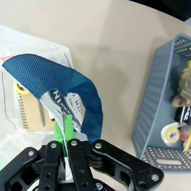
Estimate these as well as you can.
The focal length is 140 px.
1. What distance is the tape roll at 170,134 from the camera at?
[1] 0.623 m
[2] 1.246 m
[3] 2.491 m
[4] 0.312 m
[4] 0.312 m
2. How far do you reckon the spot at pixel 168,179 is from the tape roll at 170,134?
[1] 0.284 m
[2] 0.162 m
[2] 0.162 m
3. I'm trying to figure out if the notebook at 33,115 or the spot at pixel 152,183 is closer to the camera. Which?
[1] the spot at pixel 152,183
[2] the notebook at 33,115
[1] the spot at pixel 152,183
